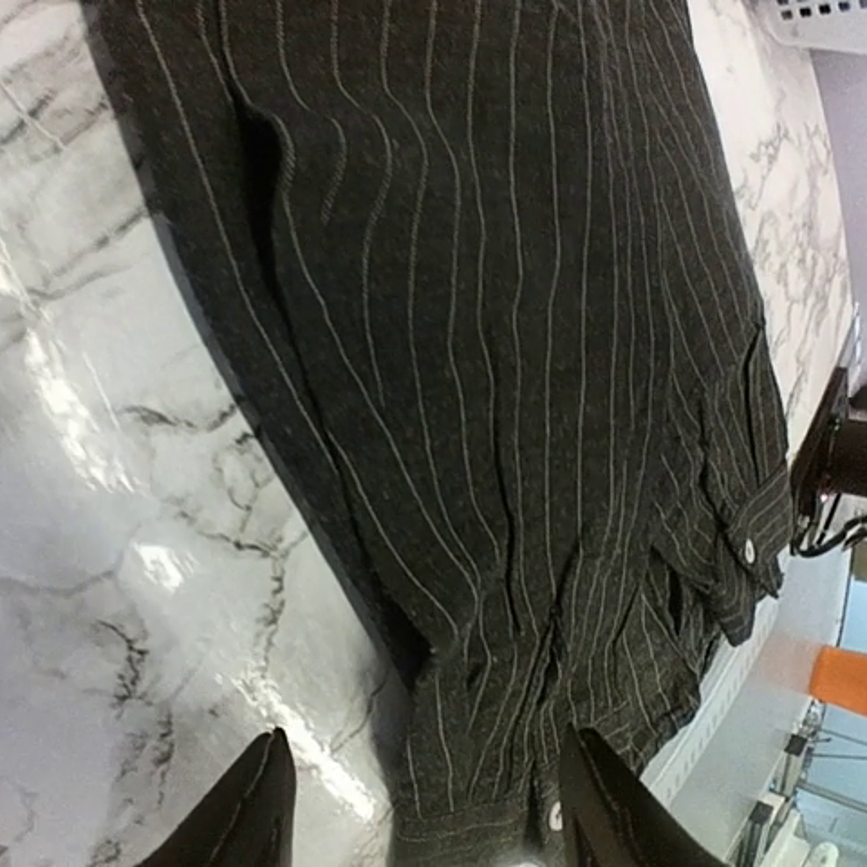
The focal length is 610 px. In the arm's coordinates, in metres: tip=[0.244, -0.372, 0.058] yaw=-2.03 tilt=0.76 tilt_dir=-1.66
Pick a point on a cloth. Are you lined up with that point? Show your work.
Cloth: pixel (459, 235)
Where the gripper would land if lowered straight down: (283, 655)
Offset right in the picture ≈ 0.044 m
Offset up in the picture ≈ 0.091 m
Picture right, in the arm's axes = (cos(yaw), sin(yaw)) = (cos(-2.03), sin(-2.03)) = (-0.443, -0.896)
Picture up, in the arm's axes = (-sin(yaw), cos(yaw)) = (0.896, -0.443)
Move = offset right × picture right + offset up × picture up = 0.044 × (-0.443, -0.896) + 0.091 × (0.896, -0.443) = (0.062, -0.080) m
New position = tip + move = (0.244, -0.372) + (0.062, -0.080) = (0.306, -0.452) m
Distance to move = √(0.062² + (-0.080)²) = 0.101 m
Lined up (within 0.02 m)? 0.101 ≥ 0.02, so no
